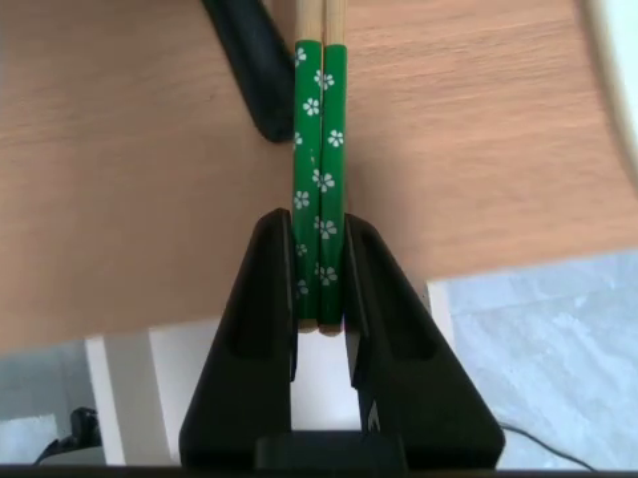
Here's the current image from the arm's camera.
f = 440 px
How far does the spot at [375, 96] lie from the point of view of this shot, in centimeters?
About 16.0 centimeters.
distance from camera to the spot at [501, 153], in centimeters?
About 16.5 centimeters.
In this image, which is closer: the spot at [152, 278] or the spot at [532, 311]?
The spot at [152, 278].
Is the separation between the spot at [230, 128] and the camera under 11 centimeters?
No.
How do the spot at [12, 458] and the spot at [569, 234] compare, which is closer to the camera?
The spot at [569, 234].
